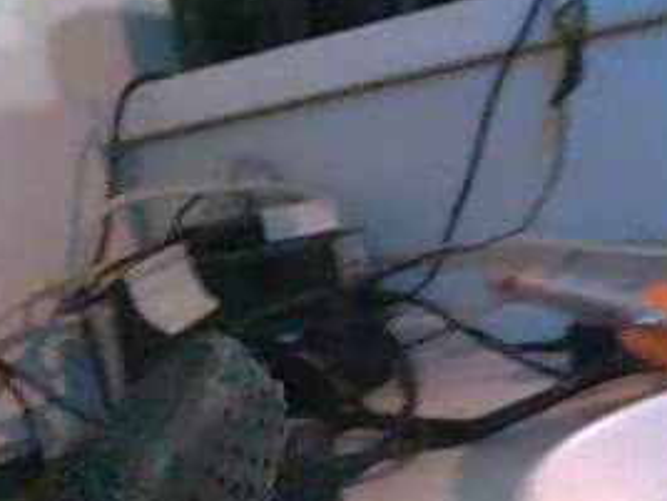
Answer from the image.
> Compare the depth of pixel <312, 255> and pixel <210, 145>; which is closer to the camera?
Pixel <312, 255>.
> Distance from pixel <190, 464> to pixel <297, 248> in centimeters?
54.1 cm.
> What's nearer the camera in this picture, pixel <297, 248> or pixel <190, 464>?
Pixel <190, 464>.
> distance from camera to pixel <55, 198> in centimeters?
73.2 cm.
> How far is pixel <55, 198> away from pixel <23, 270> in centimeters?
6.2 cm.
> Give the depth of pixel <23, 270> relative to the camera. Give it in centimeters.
69.6 cm.
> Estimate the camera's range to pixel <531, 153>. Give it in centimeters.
62.1 cm.
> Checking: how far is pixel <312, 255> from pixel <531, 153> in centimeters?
14.9 cm.
